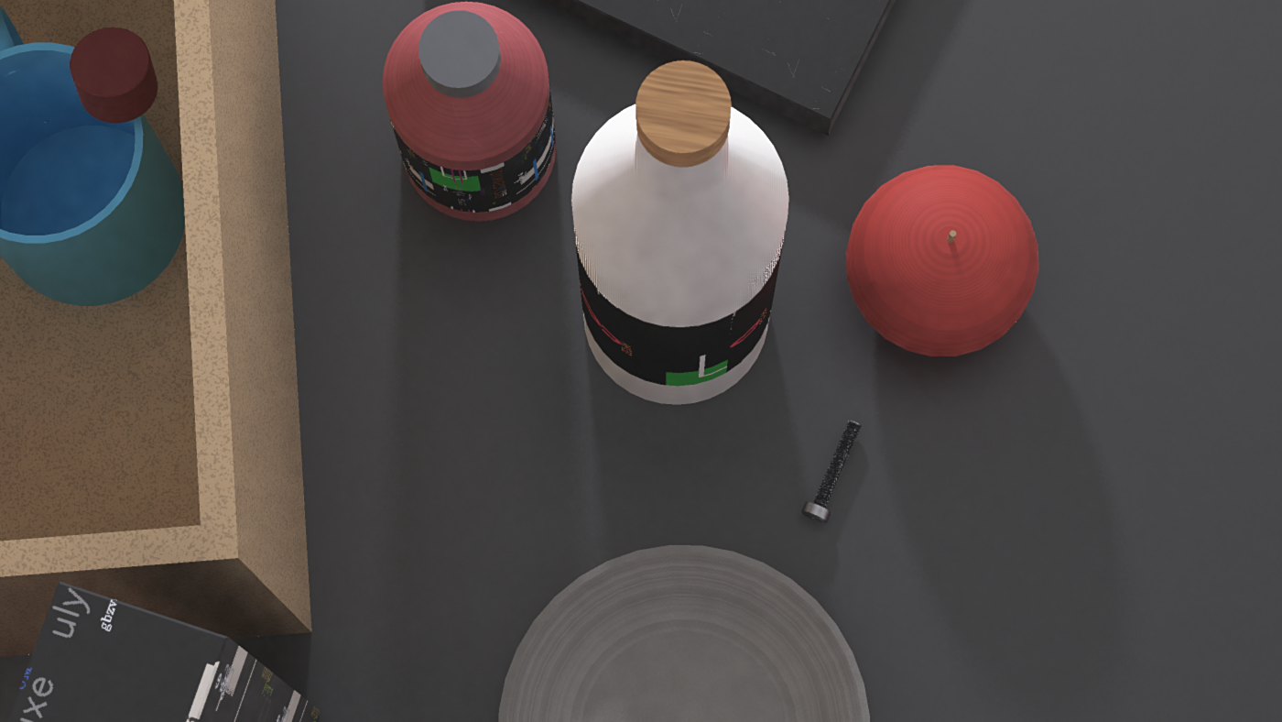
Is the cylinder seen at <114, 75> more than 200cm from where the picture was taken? no
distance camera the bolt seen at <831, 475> ~122.0cm
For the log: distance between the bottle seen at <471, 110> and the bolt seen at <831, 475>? ~21.4cm
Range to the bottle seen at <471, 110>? ~114.2cm
